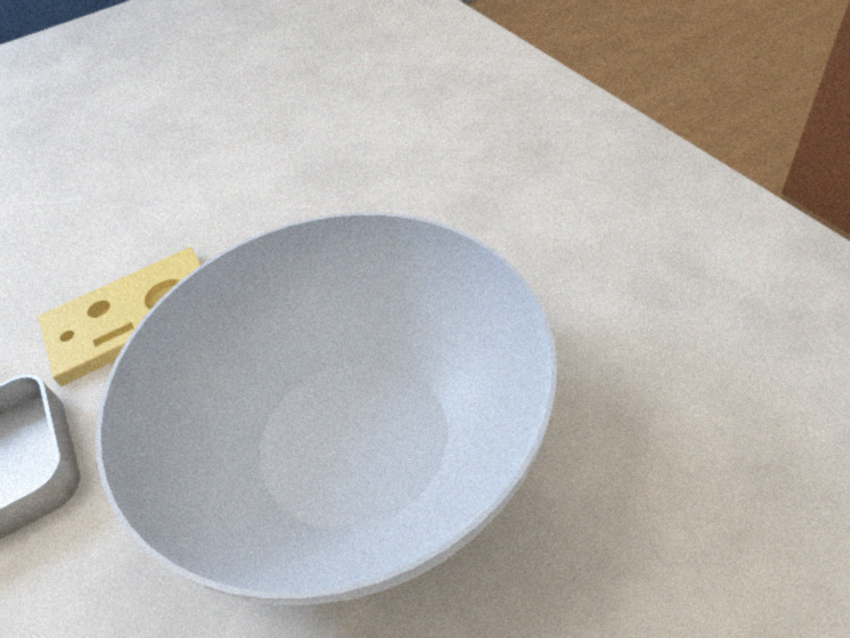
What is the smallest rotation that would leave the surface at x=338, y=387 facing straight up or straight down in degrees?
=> 0°
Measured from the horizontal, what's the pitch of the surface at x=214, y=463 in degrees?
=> 38°
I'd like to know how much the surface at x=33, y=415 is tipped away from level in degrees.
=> 0°
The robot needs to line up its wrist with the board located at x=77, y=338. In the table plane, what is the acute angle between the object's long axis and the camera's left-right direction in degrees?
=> 30°
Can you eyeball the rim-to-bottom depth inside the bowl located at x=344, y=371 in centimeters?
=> 5.5 centimeters
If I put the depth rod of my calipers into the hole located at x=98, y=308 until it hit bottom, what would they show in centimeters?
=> 0.7 centimeters
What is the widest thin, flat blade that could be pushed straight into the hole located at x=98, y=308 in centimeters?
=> 1.3 centimeters
